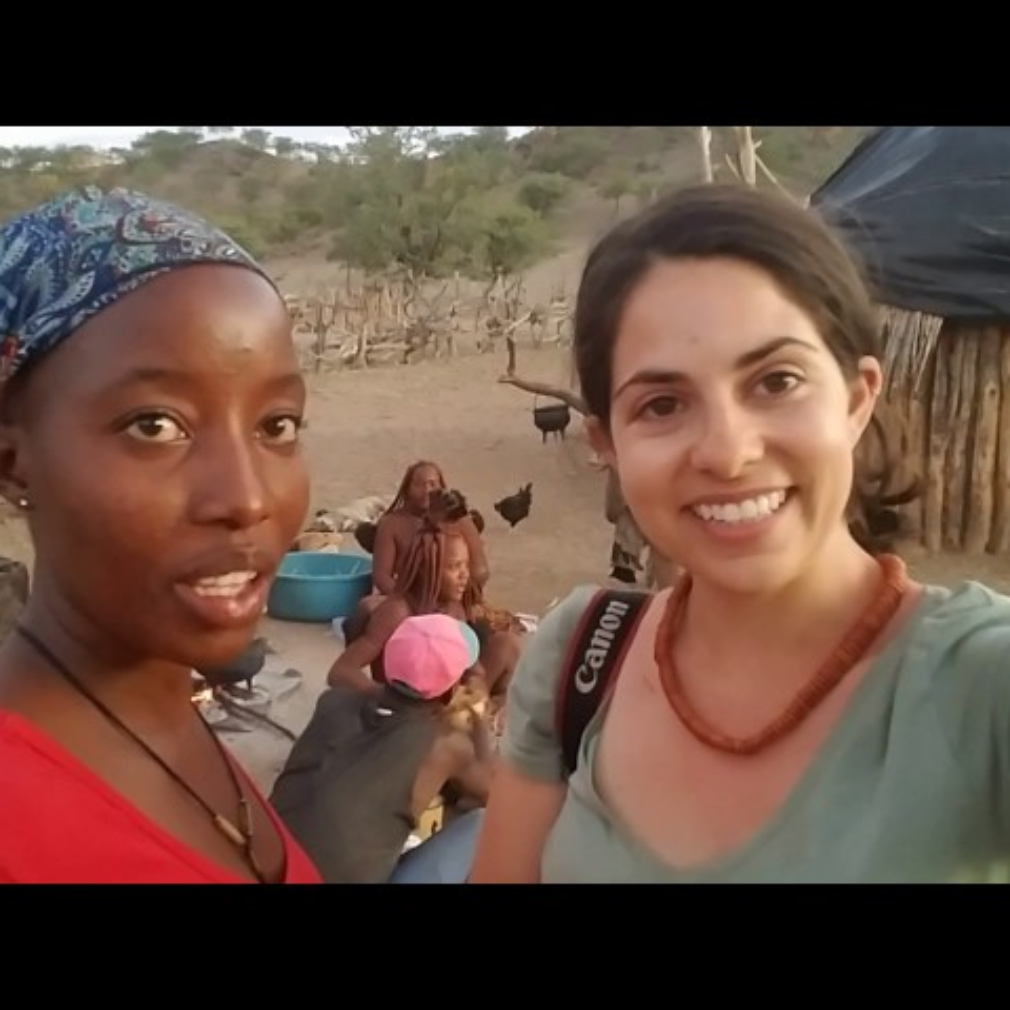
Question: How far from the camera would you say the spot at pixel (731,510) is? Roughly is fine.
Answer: 2.4 m

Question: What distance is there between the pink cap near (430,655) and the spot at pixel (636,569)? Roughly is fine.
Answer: 1.2 m

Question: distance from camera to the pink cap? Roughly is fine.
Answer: 3.6 m

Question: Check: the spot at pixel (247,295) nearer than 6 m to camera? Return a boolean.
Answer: true

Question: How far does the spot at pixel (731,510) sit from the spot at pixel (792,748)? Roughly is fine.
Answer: 0.3 m

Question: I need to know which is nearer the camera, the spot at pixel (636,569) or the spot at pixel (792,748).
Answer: the spot at pixel (792,748)

